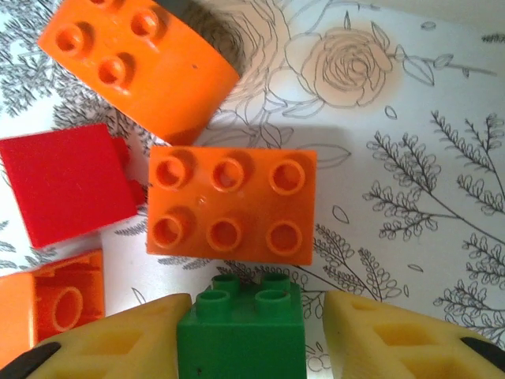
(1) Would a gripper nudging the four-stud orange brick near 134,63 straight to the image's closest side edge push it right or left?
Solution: left
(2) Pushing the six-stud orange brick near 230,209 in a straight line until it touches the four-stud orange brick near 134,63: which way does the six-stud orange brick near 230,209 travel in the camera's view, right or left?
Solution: left
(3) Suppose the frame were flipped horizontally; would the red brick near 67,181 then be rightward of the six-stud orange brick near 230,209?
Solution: yes
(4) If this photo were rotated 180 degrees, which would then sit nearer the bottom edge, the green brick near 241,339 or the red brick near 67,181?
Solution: the red brick
